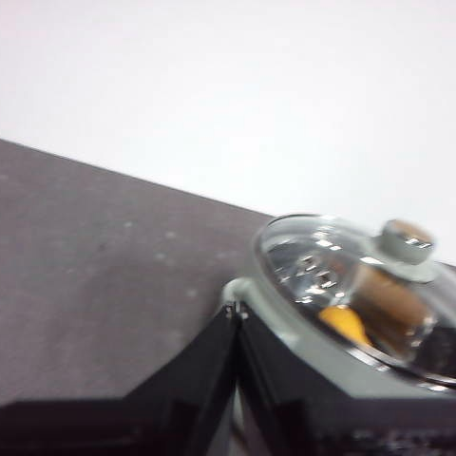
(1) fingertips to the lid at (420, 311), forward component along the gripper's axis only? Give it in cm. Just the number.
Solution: 27.1
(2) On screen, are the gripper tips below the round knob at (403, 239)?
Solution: yes
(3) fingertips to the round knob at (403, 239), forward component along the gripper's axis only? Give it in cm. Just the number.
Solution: 22.2
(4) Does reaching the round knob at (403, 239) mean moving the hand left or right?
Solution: right
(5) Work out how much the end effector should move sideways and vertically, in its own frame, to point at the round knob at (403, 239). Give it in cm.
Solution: right 14.0, down 6.4
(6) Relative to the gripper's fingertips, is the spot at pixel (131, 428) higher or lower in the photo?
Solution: lower
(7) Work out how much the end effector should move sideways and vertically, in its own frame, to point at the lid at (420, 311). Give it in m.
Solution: right 0.188, down 0.163
